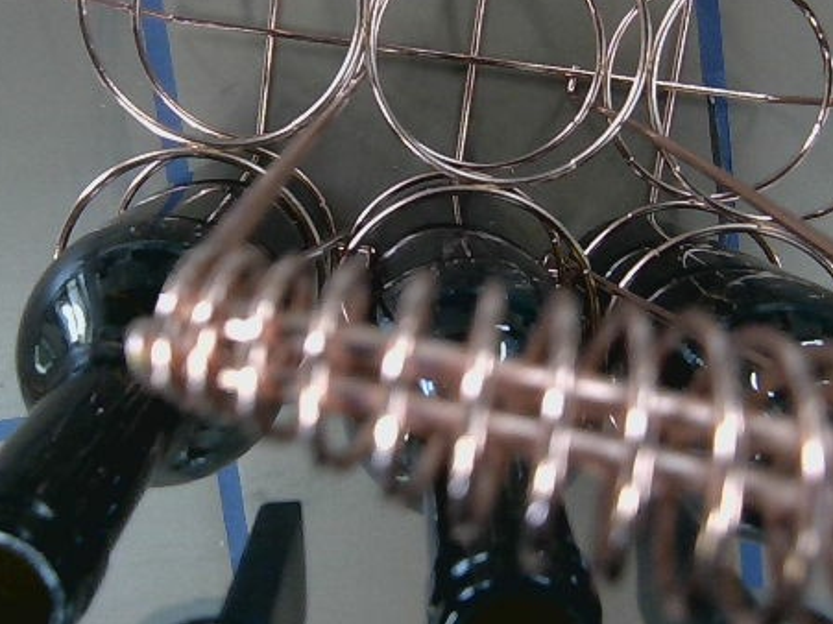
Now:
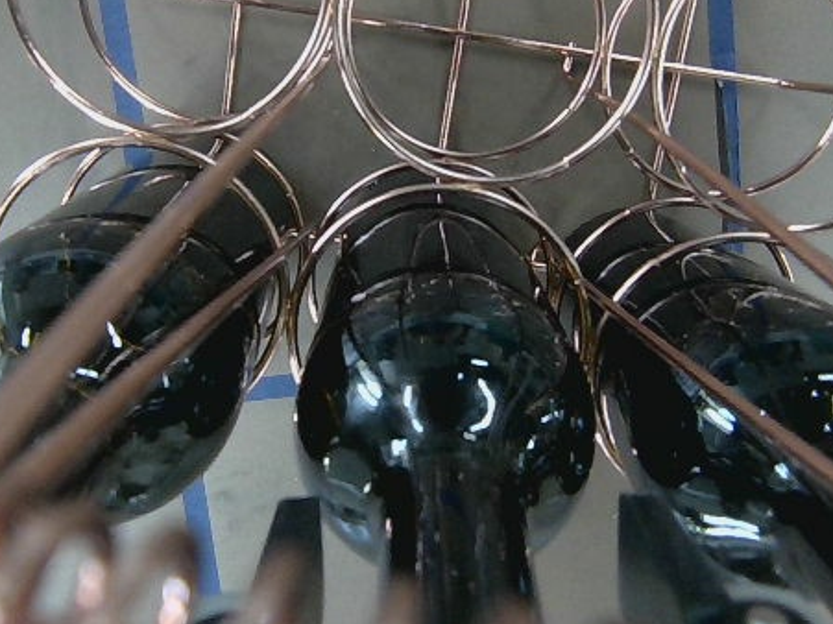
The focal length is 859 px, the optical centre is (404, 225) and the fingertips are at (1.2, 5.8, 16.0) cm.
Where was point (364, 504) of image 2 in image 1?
[406, 451]
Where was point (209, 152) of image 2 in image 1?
[254, 163]
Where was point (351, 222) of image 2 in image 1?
[383, 222]
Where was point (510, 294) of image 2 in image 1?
[529, 273]
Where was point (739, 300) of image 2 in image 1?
[731, 279]
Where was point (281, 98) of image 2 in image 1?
[322, 111]
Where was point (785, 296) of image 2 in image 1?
[773, 276]
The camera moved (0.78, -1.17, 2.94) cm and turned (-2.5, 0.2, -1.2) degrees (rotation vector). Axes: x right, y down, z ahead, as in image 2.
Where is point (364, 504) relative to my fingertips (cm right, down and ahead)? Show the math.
Same point in image 1: (406, 451)
Lens distortion: small
With the camera's turn undone = (406, 451) rotated by (2.5, -0.2, 1.2) degrees = (399, 411)
Disparity in y = 411 − 504 = -93 px
Pixels from centre = 411 − 225 = 186 px
Depth = (focal length × move down − pixels from centre × move ahead) ÷ disparity = (859 × (-1.17) − 186 × 2.94) ÷ (-93) = (-1005.03 − 546.84) ÷ (-93) = -1551.87 ÷ (-93) = 16.7 cm
Right of the camera = (x − centre x) × depth ÷ focal length = (364 − 404) × 16.7 ÷ 859 = -0.8 cm
Down from the camera = (y − centre y) × depth ÷ focal length = (504 − 225) × 16.7 ÷ 859 = 5.4 cm
Offset = (right, down, depth) − fingertips = (-0.8, 5.4, 16.7) − (1.2, 5.8, 16.0) = (-2.0, -0.4, 0.7) cm
Between the fingers? maybe
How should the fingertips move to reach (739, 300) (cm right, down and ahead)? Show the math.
Same point in image 1: (731, 279)
Lens distortion: small
With the camera's turn undone = (731, 279) rotated by (2.5, -0.2, 1.2) degrees = (726, 248)
Disparity in y = 248 − 300 = -52 px
Pixels from centre = 248 − 225 = 23 px
Depth = (focal length × move down − pixels from centre × move ahead) ÷ disparity = (859 × (-1.17) − 23 × 2.94) ÷ (-52) = (-1005.03 − 67.62) ÷ (-52) = -1072.65 ÷ (-52) = 20.6 cm
Right of the camera = (x − centre x) × depth ÷ focal length = (739 − 404) × 20.6 ÷ 859 = 8.0 cm
Down from the camera = (y − centre y) × depth ÷ focal length = (300 − 225) × 20.6 ÷ 859 = 1.8 cm
Offset = (right, down, depth) − fingertips = (8.0, 1.8, 20.6) − (1.2, 5.8, 16.0) = (6.8, -4.0, 4.6) cm
Between the fingers? no
